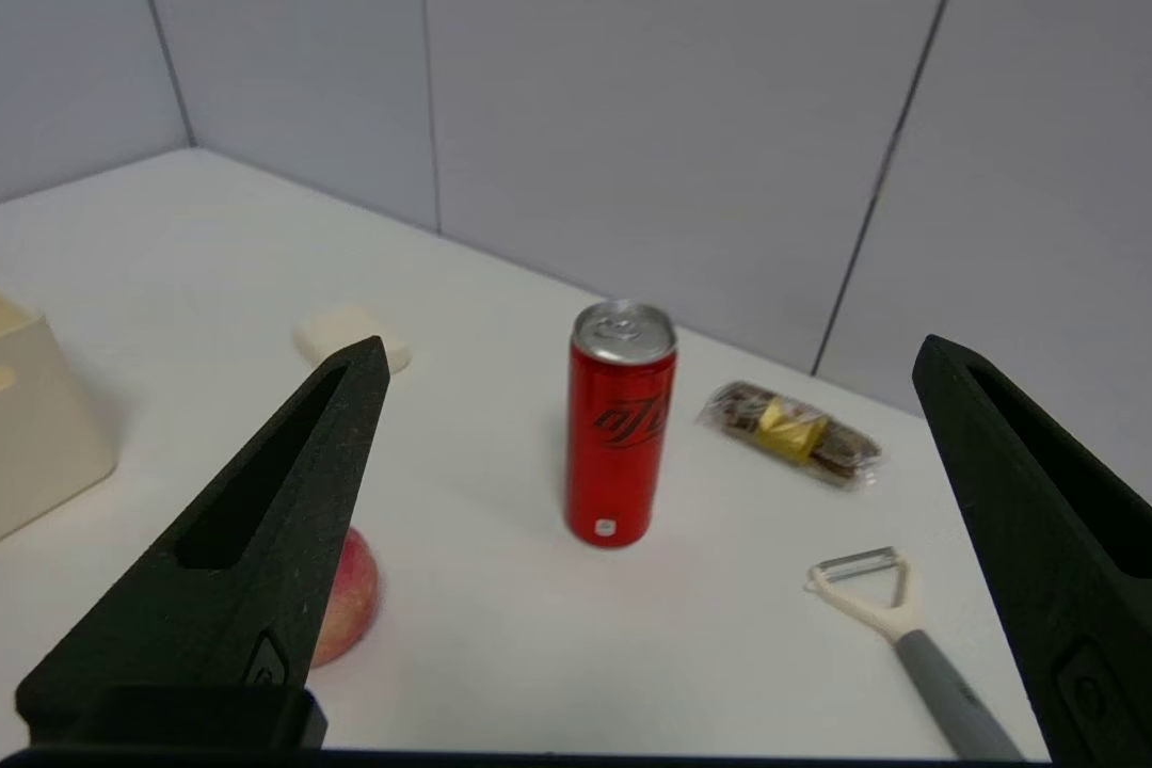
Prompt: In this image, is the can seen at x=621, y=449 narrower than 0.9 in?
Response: no

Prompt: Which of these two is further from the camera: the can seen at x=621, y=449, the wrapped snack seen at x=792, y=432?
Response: wrapped snack

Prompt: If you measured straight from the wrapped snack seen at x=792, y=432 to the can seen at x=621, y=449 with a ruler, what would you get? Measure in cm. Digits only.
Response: 17.4

